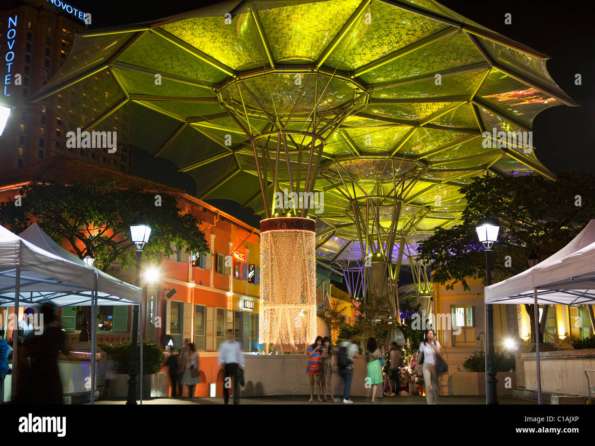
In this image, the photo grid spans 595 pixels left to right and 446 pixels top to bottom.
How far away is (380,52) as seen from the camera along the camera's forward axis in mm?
23464

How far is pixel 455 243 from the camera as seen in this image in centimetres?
2588

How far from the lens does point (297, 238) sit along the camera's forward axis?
22.8 metres

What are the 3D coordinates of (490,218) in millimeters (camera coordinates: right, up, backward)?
(4486, 103, -15367)

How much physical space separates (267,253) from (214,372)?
21.5m

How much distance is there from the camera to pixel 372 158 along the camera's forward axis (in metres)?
36.1

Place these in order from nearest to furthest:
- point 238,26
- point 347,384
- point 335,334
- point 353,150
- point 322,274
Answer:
1. point 347,384
2. point 238,26
3. point 353,150
4. point 335,334
5. point 322,274

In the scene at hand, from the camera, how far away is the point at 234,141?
33600 mm

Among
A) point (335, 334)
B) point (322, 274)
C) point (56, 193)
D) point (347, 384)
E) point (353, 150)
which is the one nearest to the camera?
point (347, 384)

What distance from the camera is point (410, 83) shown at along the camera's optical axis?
25898 millimetres

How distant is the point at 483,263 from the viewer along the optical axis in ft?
82.3

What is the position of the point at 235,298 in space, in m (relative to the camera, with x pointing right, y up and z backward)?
(-4.45, -5.41, -47.38)

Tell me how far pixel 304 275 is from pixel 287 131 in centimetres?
561

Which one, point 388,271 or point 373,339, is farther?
point 388,271

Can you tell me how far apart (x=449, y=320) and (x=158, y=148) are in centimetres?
2609

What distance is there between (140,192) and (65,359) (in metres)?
13.5

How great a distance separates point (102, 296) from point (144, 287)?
70.1 feet

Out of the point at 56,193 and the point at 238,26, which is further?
the point at 56,193

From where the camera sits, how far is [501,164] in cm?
3698

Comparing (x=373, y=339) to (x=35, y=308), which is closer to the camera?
(x=373, y=339)

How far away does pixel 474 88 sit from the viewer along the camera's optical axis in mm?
26222

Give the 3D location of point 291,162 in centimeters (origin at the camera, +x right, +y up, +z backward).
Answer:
(-31, 331, -3622)

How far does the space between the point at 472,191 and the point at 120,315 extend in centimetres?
2014
